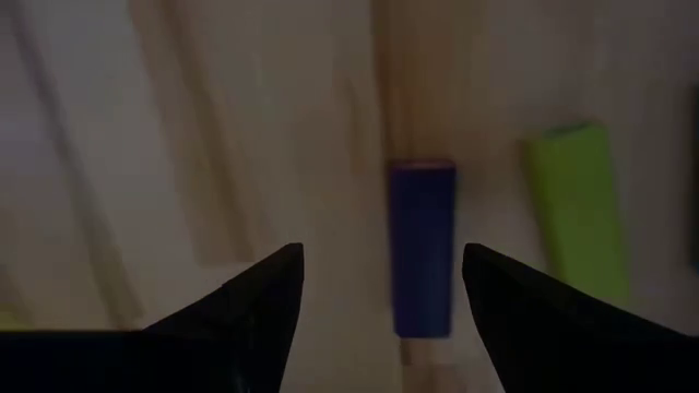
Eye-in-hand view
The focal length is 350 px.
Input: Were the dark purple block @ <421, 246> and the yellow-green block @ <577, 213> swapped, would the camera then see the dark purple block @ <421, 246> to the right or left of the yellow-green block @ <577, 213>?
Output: right
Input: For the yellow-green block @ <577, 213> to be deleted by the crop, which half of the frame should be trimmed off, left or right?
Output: right
